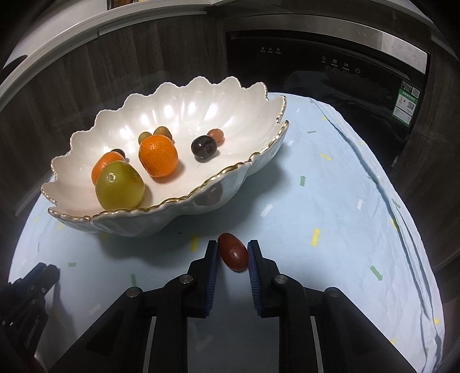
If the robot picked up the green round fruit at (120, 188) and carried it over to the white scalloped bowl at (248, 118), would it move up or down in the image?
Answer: Up
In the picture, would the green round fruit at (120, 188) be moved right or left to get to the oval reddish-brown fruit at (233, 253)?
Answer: Right
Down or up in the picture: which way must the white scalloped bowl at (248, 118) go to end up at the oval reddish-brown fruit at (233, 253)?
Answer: Down
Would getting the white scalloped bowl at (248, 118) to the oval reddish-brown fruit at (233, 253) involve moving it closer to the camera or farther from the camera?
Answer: Closer
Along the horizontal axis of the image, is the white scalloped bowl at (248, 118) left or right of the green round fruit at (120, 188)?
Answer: Right
